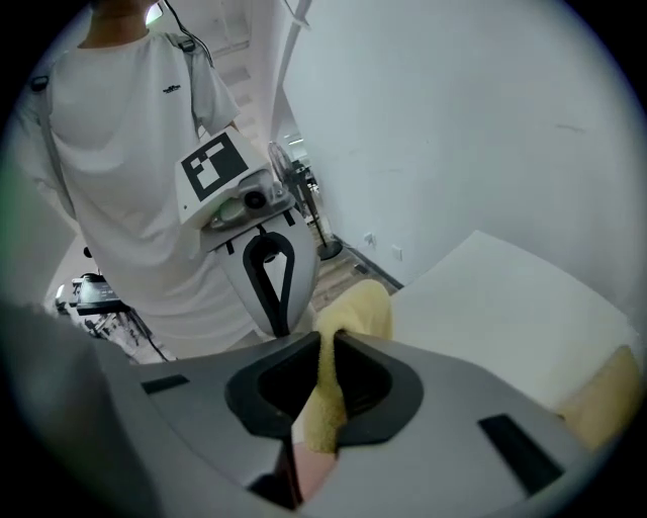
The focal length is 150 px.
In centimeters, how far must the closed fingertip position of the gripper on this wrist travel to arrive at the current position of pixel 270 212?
10.6

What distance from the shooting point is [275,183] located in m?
0.130

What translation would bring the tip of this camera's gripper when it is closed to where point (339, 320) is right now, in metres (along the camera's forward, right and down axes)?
(0.002, 0.016, -0.006)

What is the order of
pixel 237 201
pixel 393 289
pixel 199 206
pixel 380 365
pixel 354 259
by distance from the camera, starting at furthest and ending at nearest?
pixel 354 259, pixel 393 289, pixel 237 201, pixel 199 206, pixel 380 365

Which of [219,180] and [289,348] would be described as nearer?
[289,348]

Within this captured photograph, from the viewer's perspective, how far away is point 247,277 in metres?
0.124

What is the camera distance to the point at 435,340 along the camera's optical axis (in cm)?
20.1

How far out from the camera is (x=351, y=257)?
183.8 centimetres

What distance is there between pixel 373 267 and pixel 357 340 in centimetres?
144.2

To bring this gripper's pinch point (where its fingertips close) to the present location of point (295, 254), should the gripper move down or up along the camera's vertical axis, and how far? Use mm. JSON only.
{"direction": "up", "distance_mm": 55}

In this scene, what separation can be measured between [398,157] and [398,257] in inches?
24.70

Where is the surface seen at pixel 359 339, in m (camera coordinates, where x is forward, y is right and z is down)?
(0.092, 0.021, 0.054)

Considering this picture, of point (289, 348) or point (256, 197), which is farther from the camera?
point (256, 197)

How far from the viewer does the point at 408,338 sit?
22.3 cm

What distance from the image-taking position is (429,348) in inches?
7.69

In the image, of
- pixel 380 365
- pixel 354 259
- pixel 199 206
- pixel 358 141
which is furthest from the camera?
pixel 354 259

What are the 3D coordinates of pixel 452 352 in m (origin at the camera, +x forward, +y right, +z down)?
(0.173, 0.193, 0.147)

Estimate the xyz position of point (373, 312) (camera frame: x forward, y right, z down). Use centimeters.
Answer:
(13.2, 4.3, 5.1)

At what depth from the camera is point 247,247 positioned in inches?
5.03

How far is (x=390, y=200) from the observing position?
81.3 cm

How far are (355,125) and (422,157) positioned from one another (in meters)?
0.505

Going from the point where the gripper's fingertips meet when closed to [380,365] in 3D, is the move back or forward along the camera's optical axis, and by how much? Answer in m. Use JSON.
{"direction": "back", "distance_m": 0.046}

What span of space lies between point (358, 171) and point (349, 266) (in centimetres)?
103.2

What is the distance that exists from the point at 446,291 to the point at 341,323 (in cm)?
27.7

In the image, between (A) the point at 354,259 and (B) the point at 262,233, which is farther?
(A) the point at 354,259

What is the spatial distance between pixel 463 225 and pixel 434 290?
410 mm

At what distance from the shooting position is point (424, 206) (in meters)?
0.620
